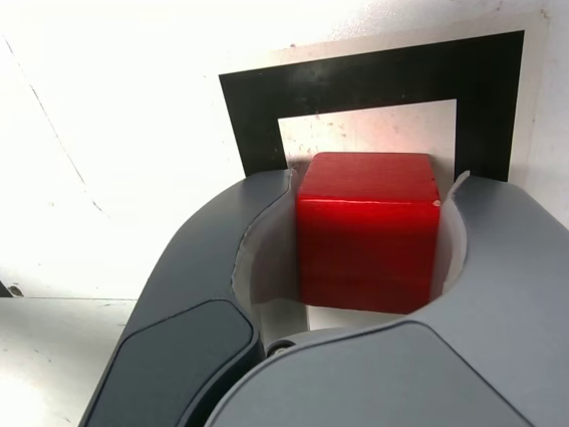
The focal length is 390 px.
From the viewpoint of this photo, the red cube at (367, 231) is 111 mm away.
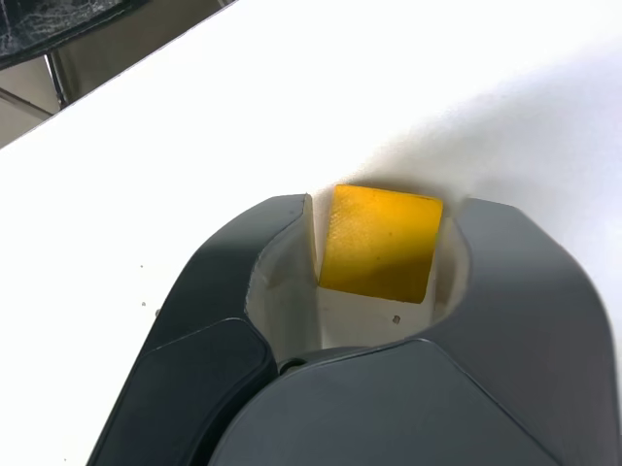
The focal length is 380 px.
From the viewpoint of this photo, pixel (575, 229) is 167 mm away.
